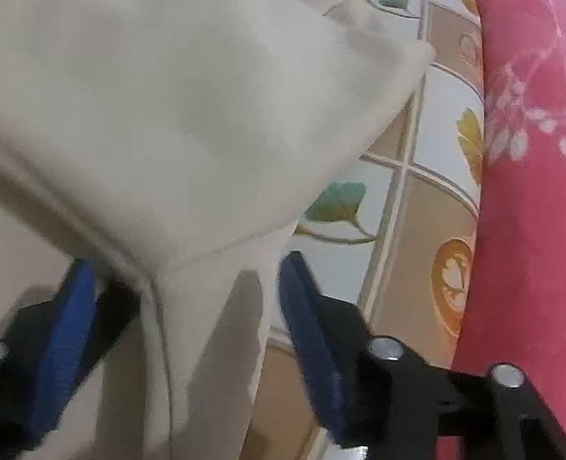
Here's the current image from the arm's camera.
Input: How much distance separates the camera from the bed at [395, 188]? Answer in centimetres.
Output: 19.2 cm.
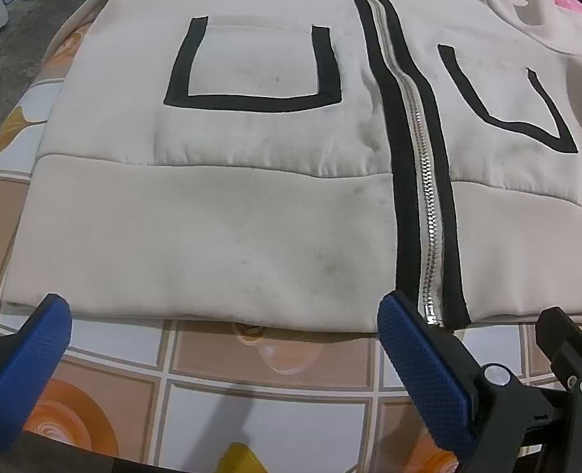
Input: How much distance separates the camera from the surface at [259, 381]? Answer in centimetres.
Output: 17.2 cm.
